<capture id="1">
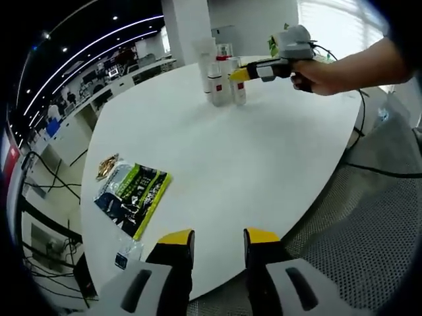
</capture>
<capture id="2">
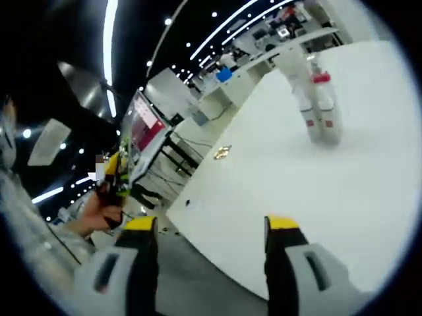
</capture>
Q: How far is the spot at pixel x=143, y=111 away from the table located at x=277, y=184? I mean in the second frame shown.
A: Around 60.8 centimeters
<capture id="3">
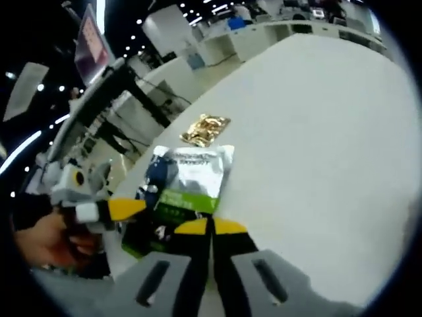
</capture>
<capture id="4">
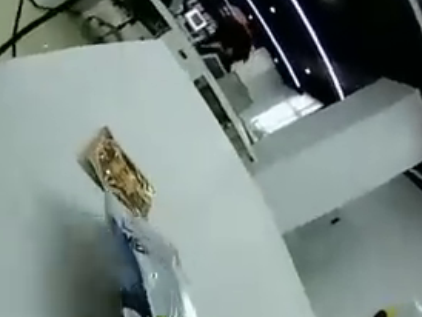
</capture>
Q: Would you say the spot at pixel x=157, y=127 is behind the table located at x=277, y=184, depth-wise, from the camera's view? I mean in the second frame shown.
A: Yes
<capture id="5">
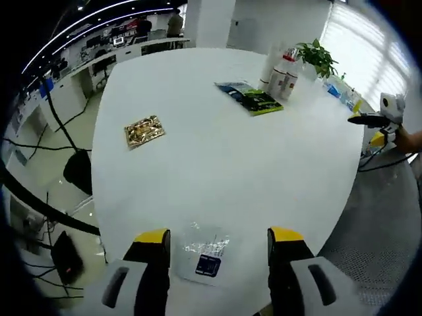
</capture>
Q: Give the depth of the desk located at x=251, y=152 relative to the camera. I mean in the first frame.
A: Around 22.8 centimeters
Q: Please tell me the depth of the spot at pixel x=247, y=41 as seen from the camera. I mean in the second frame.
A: Around 395.7 centimeters
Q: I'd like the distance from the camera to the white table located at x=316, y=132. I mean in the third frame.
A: Around 12.0 centimeters
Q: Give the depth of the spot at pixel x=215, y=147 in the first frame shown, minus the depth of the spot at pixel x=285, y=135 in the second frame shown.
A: -7.2 centimeters
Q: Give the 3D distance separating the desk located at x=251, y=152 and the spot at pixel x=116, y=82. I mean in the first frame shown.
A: Around 256.6 centimeters
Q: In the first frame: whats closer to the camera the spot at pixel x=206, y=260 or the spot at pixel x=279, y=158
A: The spot at pixel x=206, y=260
